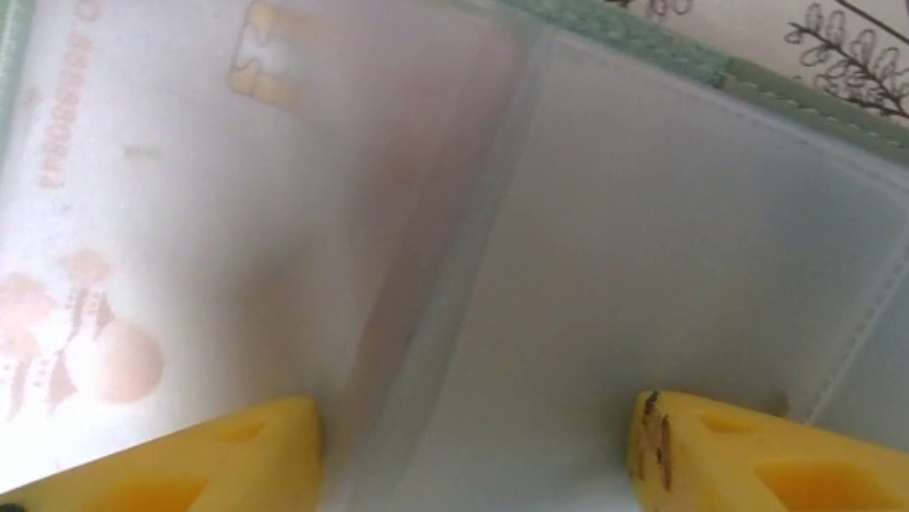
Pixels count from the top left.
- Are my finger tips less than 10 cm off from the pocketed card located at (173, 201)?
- Yep.
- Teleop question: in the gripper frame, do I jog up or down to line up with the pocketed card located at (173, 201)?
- Up.
